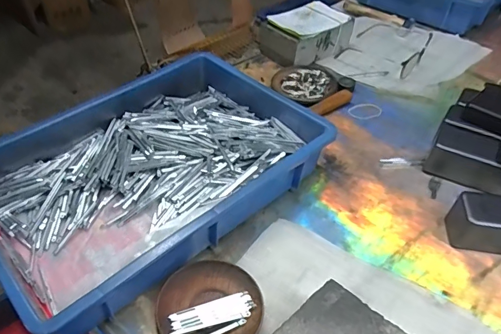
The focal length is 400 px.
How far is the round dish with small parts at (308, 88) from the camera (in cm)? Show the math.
Opposite edges: (279, 70), (332, 94)
Actual size ≈ 10.2 cm
Size in pixels = √((332 - 279)² + (94 - 70)²) = 58 px
Depth = focal length × actual size / size in pixels = 400 × 10.2 / 58 = 70.3 cm
